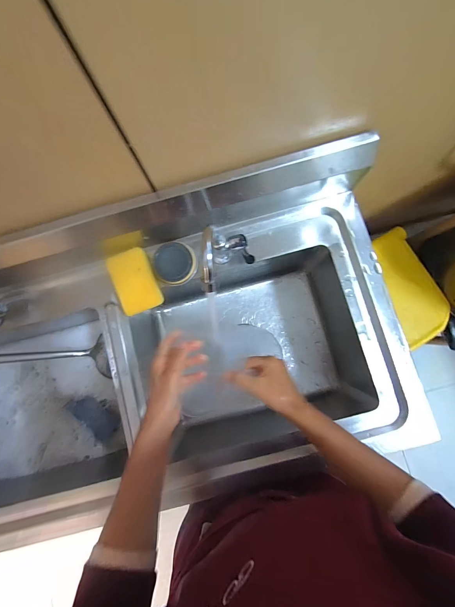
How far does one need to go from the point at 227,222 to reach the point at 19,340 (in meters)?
0.54

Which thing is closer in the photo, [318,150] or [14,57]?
[318,150]

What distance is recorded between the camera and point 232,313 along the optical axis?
0.70m

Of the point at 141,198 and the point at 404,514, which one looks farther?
the point at 141,198

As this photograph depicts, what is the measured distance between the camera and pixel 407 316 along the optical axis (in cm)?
81.4

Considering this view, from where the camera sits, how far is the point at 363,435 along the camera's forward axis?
0.49 metres

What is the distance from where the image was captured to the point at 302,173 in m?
0.50

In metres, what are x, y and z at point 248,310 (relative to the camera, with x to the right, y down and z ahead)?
(0.052, 0.017, 0.705)

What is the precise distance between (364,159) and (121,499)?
0.59 metres

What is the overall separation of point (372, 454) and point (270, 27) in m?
0.73

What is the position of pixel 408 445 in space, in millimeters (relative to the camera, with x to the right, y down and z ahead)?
(306, 240, 486)

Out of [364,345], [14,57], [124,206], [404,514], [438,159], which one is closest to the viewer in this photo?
[404,514]

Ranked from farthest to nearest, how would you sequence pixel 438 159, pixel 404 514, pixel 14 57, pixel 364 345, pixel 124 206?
pixel 14 57, pixel 438 159, pixel 364 345, pixel 124 206, pixel 404 514

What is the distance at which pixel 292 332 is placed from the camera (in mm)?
696

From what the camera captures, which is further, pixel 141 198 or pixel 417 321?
pixel 417 321

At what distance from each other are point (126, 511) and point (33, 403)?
1.647 ft

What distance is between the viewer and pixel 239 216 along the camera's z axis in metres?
0.53

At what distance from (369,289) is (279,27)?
51.6 centimetres

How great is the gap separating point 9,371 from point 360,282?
80.6 cm

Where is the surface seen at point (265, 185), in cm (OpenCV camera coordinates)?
(6.9, -21.7, 51.4)

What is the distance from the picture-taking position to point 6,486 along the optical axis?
2.120 feet

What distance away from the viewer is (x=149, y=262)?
20.70 inches

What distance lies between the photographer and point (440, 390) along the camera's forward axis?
127.1cm
